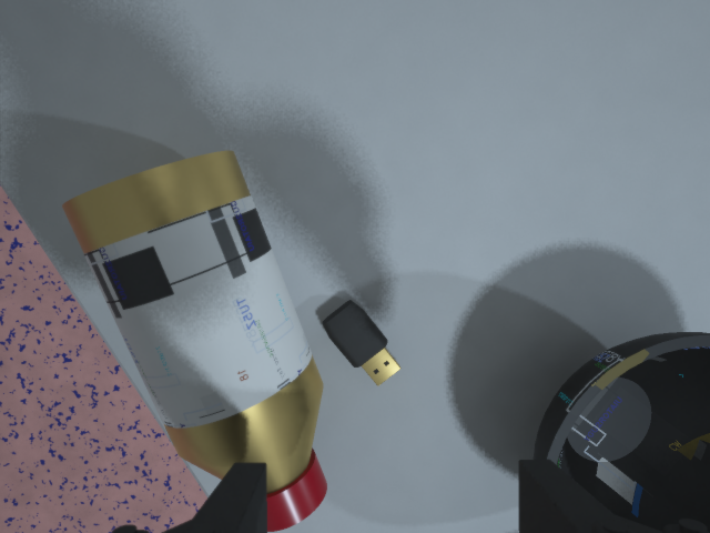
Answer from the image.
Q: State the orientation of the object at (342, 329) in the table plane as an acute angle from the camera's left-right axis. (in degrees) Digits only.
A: 52
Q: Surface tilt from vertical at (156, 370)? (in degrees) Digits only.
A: 57
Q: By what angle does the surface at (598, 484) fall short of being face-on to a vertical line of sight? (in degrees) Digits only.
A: 43
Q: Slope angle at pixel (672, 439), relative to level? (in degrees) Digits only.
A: 43
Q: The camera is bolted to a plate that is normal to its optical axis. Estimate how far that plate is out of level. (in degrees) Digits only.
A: 12
